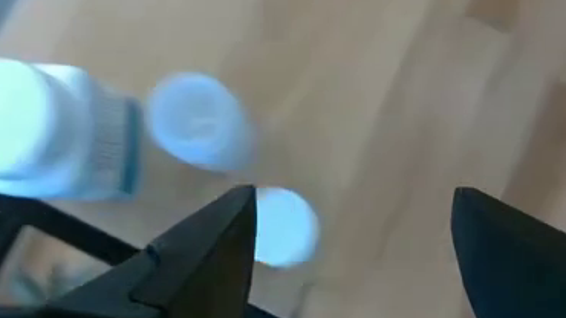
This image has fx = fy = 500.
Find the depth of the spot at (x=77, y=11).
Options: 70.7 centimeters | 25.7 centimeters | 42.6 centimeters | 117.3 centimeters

25.7 centimeters

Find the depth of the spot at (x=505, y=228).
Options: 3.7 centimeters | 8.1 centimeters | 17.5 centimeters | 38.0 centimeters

8.1 centimeters

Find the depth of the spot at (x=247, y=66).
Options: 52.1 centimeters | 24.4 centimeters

24.4 centimeters

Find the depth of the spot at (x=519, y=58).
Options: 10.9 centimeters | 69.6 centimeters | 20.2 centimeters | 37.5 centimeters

37.5 centimeters

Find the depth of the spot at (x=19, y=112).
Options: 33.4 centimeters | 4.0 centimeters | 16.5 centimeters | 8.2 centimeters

16.5 centimeters

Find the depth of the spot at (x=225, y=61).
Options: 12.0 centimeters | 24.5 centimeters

24.5 centimeters

